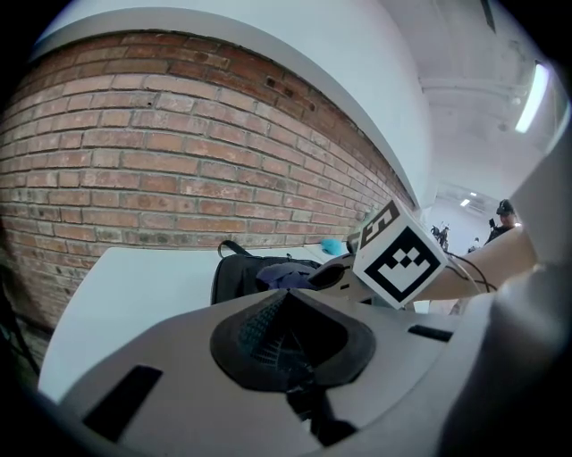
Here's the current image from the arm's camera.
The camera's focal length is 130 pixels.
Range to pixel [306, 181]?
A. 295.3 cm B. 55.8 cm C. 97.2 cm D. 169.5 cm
B.
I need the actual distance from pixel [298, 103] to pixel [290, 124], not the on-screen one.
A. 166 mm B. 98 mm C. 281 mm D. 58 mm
B.
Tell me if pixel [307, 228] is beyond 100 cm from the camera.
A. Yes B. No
B.
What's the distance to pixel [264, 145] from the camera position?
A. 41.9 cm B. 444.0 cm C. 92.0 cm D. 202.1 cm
A.
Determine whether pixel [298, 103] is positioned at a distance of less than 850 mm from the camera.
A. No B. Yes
B.
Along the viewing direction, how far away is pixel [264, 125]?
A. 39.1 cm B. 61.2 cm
A.
